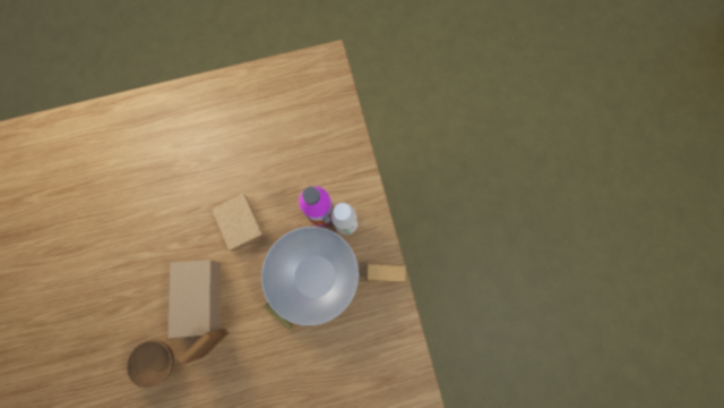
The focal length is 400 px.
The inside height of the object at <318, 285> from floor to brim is 7 cm.
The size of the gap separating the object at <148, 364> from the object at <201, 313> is 2 cm.
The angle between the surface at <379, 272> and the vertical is 90 degrees.
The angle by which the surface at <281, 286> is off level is 44 degrees.
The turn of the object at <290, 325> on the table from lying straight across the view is 39 degrees.
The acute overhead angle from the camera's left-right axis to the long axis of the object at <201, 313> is 86 degrees.
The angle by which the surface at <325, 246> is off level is 41 degrees.
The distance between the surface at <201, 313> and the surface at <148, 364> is 16 cm.
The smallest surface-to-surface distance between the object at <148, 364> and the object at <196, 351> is 4 cm.
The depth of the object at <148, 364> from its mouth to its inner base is 4 cm.
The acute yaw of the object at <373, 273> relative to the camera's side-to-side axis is 3 degrees.
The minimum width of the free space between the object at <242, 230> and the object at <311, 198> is 10 cm.
